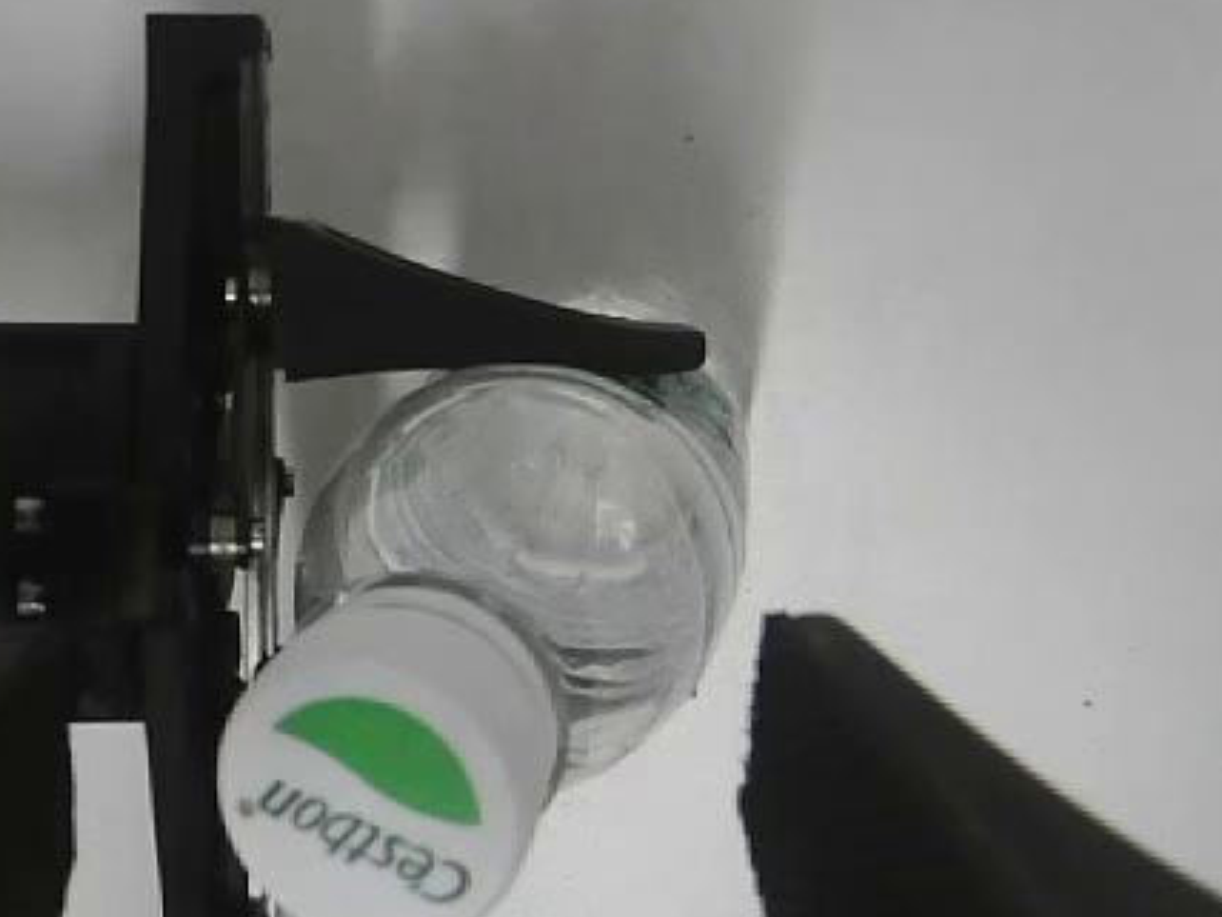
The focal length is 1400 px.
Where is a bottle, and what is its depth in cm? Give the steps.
Position in the image: (523, 552)
Opposite edges: (298, 568), (665, 710)
Size in pixels = sqrt((665 - 298)^2 + (710 - 568)^2) = 394 px
Actual size ≈ 5.7 cm
Distance from the camera = focal length * actual size / size in pixels = 1400 * 5.7 / 394 = 20.3 cm
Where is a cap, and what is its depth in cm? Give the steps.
Position in the image: (392, 752)
Opposite edges: (271, 894), (523, 641)
Size in pixels = sqrt((523 - 271)^2 + (894 - 641)^2) = 357 px
Actual size ≈ 3.6 cm
Distance from the camera = focal length * actual size / size in pixels = 1400 * 3.6 / 357 = 14.1 cm
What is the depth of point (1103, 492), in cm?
28.5
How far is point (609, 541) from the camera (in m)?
0.20
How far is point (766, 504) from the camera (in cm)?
30.1
